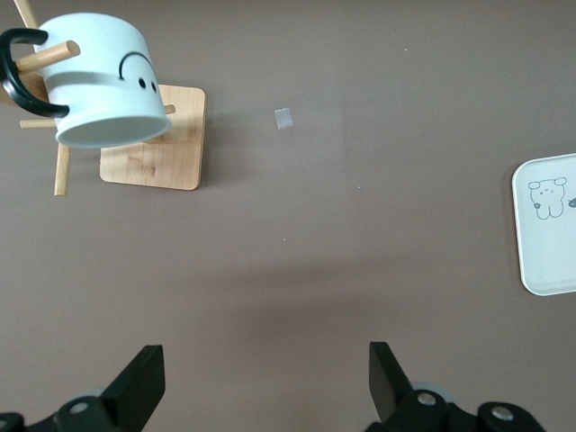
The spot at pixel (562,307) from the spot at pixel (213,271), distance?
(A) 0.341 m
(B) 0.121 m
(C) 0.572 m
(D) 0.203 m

(C) 0.572 m

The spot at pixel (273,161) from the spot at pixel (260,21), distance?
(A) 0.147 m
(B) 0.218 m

(B) 0.218 m

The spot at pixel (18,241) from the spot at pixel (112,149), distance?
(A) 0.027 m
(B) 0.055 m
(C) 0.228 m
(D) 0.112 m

(C) 0.228 m

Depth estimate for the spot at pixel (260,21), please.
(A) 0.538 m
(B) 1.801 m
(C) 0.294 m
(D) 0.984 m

(A) 0.538 m

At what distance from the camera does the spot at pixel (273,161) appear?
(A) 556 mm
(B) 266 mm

(A) 556 mm

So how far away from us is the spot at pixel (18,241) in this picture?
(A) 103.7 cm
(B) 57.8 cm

(B) 57.8 cm

